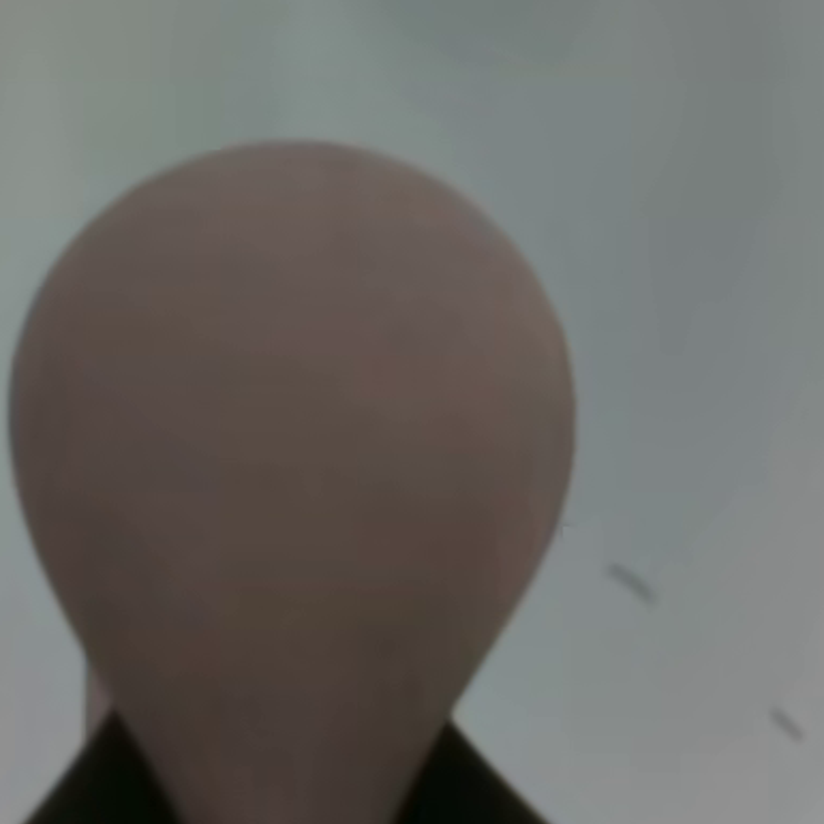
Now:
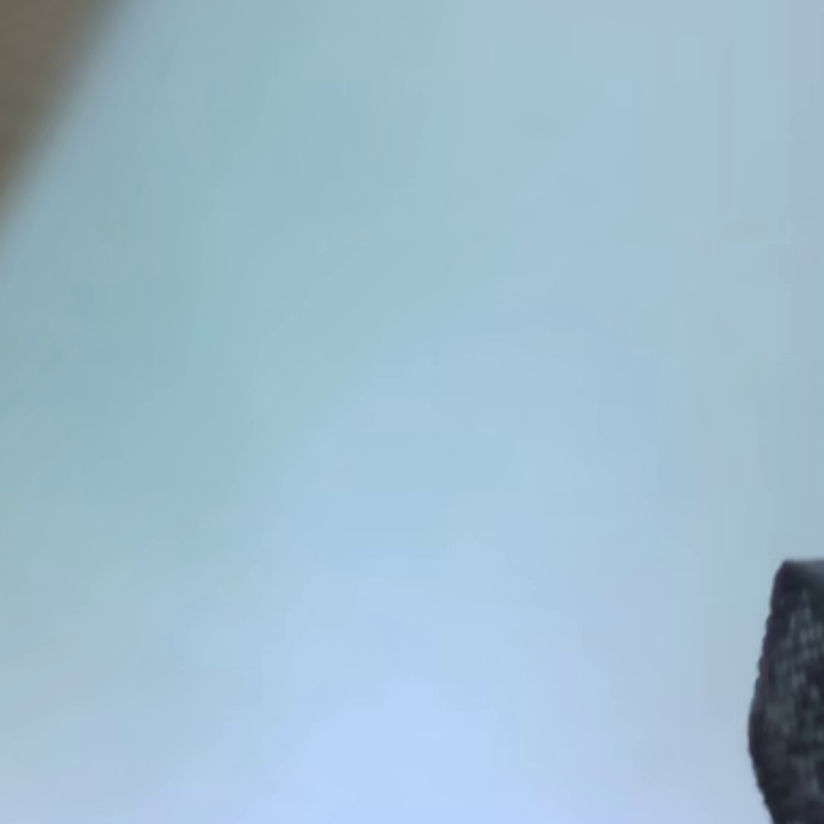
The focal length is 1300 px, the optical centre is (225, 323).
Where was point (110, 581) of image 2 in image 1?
out of view
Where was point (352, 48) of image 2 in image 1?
out of view
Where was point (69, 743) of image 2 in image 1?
out of view
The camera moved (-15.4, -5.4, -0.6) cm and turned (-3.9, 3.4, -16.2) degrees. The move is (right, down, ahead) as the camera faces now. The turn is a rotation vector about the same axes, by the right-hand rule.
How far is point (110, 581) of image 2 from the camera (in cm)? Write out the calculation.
Same point in image 1: out of view, so can't triangulate
Estimated depth ≈ 24.5 cm
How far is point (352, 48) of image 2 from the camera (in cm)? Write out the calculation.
Same point in image 1: out of view, so can't triangulate
Estimated depth ≈ 23.1 cm
